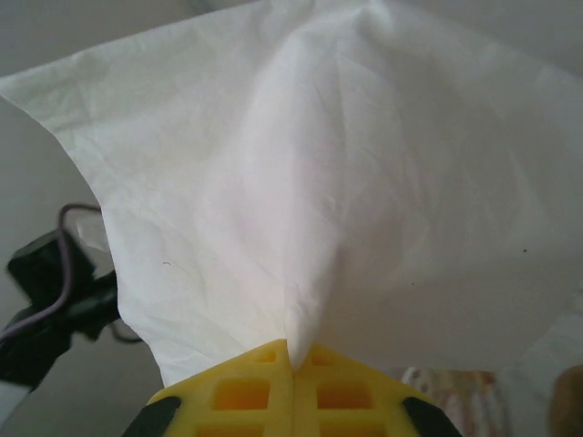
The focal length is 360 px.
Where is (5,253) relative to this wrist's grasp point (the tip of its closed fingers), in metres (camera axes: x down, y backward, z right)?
(0.013, -0.453, -0.441)

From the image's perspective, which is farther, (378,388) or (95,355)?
(95,355)

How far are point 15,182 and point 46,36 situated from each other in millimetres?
229

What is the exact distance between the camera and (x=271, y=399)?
6.4 centimetres

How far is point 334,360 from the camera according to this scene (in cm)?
7.8

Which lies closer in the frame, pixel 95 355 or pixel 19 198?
pixel 19 198

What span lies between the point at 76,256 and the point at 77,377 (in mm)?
462

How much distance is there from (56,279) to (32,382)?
12.0 cm

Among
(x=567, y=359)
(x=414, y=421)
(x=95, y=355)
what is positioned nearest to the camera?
(x=414, y=421)

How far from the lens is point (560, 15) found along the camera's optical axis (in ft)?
1.523

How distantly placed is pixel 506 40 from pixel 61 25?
67.7cm

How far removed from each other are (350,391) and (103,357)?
2.760 feet

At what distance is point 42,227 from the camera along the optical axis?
0.586 meters

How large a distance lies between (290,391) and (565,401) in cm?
47.3

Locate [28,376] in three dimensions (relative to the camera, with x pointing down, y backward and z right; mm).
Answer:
(171, -392, -290)

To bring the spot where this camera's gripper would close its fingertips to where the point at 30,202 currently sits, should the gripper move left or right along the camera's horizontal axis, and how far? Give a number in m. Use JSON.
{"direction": "left", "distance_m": 0.421}

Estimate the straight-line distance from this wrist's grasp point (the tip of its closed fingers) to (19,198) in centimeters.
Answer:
63.7

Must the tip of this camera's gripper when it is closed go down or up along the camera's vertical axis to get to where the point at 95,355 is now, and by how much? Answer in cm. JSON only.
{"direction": "down", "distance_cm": 24.5}

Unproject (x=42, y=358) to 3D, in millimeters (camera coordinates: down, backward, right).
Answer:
(152, -394, -277)

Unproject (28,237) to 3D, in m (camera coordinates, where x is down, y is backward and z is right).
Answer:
(0.025, -0.571, -0.422)

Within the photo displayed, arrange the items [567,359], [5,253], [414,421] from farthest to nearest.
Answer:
[5,253] → [567,359] → [414,421]

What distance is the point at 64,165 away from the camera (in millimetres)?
604

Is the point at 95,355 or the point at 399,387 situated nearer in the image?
the point at 399,387

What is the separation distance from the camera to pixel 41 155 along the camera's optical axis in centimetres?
57.8

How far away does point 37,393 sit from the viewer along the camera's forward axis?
674 mm

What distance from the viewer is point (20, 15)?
20.67 inches

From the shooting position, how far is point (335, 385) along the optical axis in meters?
0.071
